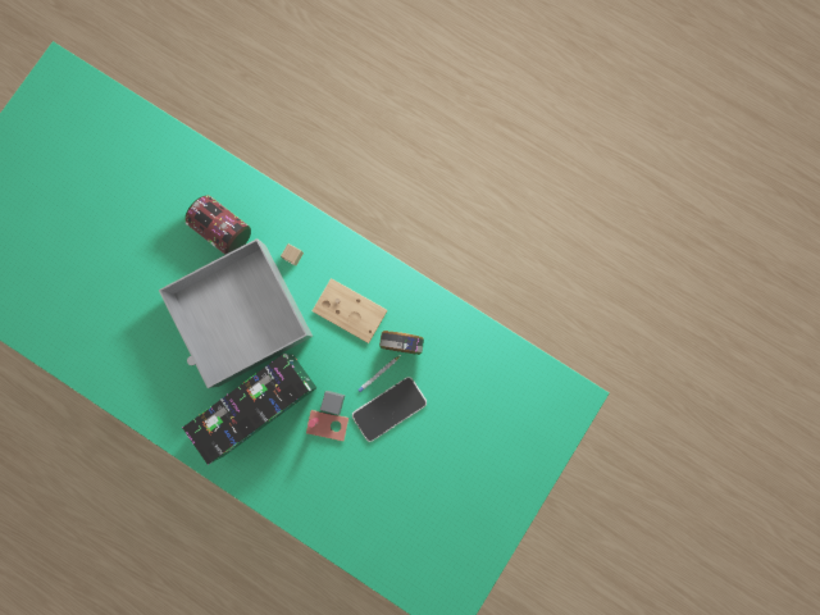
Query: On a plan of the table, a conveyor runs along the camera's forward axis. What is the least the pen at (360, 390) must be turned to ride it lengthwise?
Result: 50°.
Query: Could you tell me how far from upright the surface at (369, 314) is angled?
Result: 90°.
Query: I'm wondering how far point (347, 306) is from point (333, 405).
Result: 197 mm.
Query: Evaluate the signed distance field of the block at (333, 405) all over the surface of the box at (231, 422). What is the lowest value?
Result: 21 mm.
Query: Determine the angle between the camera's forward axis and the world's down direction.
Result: 5°.
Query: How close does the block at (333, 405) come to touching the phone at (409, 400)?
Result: 23 mm.
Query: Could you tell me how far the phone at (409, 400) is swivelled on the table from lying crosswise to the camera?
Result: 33°.
